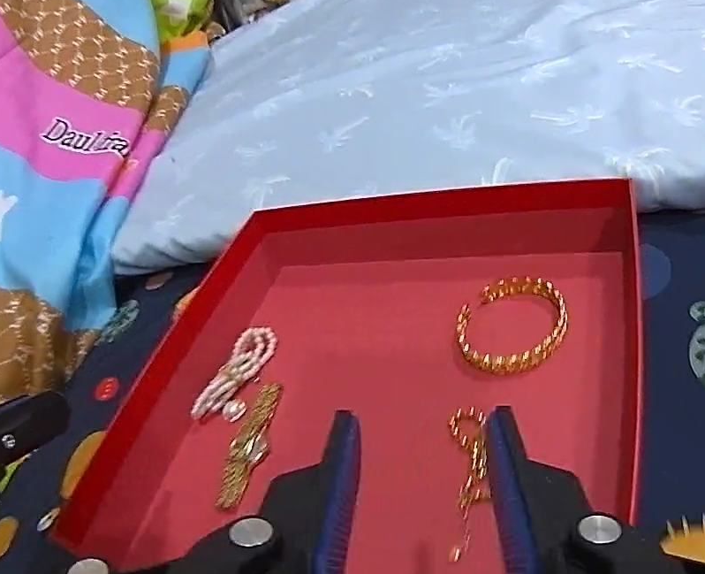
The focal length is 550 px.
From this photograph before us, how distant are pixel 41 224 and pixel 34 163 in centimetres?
10.3

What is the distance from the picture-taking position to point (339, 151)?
0.410 m

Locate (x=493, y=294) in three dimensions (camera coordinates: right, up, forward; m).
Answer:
(0.076, -0.004, 0.289)

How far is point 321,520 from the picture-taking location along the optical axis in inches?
3.26

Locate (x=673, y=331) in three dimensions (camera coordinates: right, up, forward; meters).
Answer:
(0.153, -0.021, 0.229)

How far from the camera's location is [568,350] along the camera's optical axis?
24.6cm

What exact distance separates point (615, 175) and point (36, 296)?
425 mm

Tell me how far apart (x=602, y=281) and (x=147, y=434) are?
0.840 feet

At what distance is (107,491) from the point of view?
0.246 m

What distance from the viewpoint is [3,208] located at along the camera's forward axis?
1.490 feet

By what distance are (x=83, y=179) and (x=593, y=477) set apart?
1.623 ft

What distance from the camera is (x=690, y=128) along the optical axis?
28.5cm

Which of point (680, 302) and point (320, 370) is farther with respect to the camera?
point (320, 370)

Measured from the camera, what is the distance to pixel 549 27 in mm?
472

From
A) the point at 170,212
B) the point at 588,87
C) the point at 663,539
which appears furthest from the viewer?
the point at 170,212

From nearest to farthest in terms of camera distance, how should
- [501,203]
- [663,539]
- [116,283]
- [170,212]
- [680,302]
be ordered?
[663,539] → [680,302] → [501,203] → [170,212] → [116,283]

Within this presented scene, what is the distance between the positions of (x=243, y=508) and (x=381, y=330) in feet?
0.402

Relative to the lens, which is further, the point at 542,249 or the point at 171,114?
the point at 171,114

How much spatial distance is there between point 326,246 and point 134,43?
1.567 feet

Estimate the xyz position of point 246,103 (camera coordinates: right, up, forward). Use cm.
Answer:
(-12.0, 20.0, 57.2)

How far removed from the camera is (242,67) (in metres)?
0.700

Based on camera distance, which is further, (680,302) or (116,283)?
(116,283)

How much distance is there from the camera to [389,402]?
266 mm
